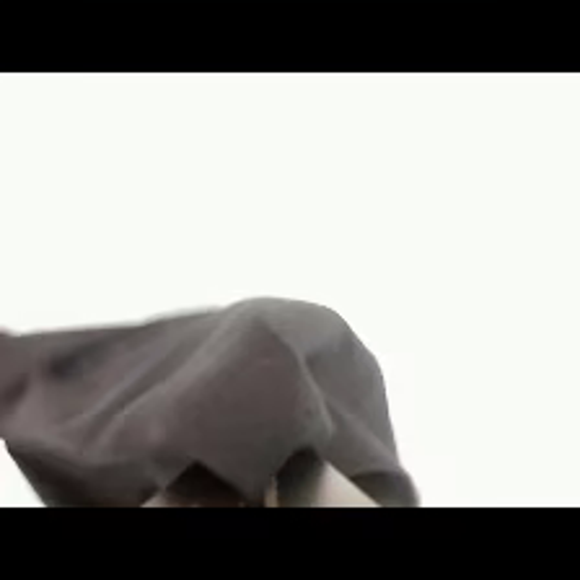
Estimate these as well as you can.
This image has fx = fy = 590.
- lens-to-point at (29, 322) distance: 531 mm
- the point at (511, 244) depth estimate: 317 mm
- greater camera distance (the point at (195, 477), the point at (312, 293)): the point at (312, 293)
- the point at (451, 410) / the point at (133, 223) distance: 288 mm
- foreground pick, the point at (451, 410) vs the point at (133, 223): the point at (451, 410)
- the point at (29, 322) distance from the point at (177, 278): 171 mm
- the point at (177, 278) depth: 444 mm
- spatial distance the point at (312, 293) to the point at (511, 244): 120 mm
